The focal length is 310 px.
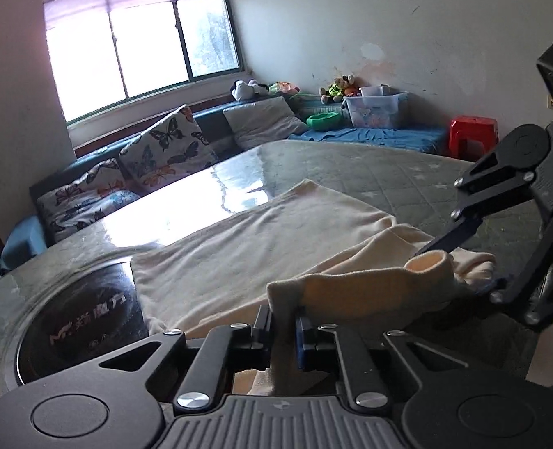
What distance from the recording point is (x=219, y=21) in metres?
2.833

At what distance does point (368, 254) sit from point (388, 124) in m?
1.989

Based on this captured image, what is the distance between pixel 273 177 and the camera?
552 mm

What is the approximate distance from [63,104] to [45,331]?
2772 mm

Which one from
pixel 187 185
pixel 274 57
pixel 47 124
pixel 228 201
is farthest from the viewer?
pixel 274 57

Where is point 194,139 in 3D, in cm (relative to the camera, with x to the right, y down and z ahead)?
(-58.0, -60.6, 206.1)

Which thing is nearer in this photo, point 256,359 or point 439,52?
point 256,359

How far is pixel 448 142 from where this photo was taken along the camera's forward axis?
1680 mm

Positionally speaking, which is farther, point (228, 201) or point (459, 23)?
point (459, 23)

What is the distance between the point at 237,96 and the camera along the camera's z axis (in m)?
2.486

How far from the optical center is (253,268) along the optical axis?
11.73 inches

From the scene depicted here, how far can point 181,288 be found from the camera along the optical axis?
29.3cm

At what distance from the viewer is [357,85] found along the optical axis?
2262 millimetres

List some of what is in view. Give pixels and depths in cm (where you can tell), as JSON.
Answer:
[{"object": "red stool", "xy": [471, 135], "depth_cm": 144.4}, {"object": "round glass-topped table", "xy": [363, 163]}, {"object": "dark round hotplate", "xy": [79, 336], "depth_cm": 25.9}, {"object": "cream garment", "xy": [264, 245], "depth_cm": 33.2}]

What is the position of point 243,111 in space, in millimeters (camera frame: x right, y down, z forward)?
(-265, -901, 2303)

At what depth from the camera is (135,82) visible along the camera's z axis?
8.220ft

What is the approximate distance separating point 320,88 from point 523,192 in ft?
8.485

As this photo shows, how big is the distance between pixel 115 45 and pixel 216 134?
1.480 m
